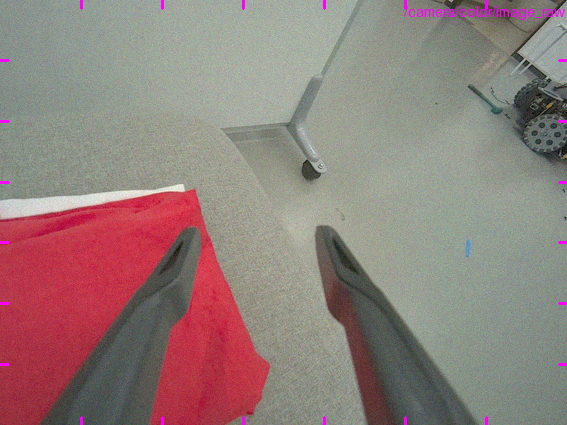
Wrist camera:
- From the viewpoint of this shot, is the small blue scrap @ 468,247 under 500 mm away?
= No.
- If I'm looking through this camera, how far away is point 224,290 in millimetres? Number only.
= 217
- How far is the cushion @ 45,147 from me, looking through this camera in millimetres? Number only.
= 244
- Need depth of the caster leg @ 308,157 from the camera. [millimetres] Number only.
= 901
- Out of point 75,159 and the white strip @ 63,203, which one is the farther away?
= point 75,159
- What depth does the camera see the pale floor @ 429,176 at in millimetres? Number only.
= 1148
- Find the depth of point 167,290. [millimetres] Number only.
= 77
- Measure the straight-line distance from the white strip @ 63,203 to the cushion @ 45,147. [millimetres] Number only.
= 121
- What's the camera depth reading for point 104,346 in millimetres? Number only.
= 58
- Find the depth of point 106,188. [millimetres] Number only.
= 241
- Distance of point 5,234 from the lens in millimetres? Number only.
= 144
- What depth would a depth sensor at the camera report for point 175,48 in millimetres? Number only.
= 533
